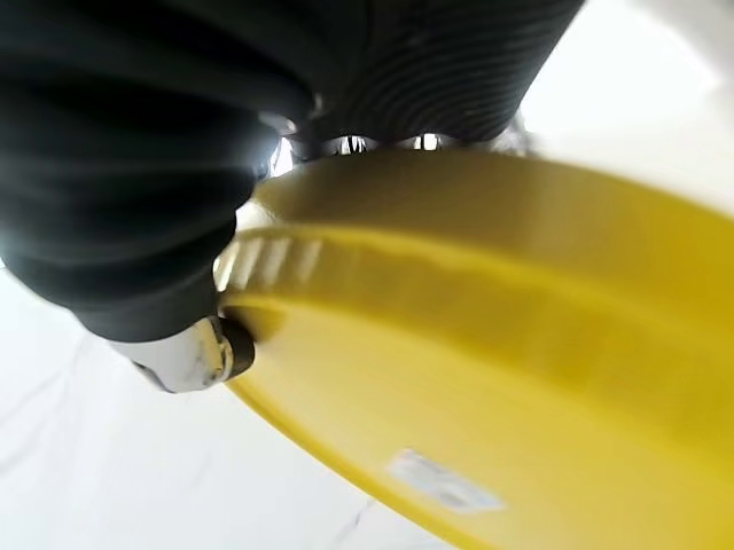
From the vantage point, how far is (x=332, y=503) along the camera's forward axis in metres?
0.580

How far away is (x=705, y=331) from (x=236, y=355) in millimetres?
99

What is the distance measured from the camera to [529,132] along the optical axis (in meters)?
0.326

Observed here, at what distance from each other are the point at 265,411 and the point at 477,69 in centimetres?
15.5

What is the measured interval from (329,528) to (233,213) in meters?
0.630

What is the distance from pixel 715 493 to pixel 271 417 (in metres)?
0.154

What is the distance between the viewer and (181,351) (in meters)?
0.083

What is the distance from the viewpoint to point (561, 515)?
0.140 metres

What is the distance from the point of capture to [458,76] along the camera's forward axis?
0.063 meters

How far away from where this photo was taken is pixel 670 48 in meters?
0.193

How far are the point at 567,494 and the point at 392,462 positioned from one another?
0.213 ft

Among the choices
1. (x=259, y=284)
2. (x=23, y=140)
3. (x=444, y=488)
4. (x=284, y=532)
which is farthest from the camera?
(x=284, y=532)

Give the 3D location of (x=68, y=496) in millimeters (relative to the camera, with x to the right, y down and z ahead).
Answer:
(-497, 360, 628)

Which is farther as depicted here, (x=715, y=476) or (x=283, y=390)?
(x=283, y=390)

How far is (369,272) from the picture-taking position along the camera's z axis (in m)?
0.067

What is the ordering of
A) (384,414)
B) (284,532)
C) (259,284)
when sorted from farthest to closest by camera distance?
(284,532)
(384,414)
(259,284)

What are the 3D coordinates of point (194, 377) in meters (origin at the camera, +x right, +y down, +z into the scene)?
(-0.040, 0.022, 0.093)

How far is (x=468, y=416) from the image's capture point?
4.22 inches

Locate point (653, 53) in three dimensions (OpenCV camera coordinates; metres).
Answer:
(0.168, -0.133, 0.197)

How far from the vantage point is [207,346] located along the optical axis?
0.290ft

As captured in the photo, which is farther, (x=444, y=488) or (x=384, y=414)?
(x=444, y=488)

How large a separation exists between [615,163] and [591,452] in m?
0.198

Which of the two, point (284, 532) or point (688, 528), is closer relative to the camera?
point (688, 528)
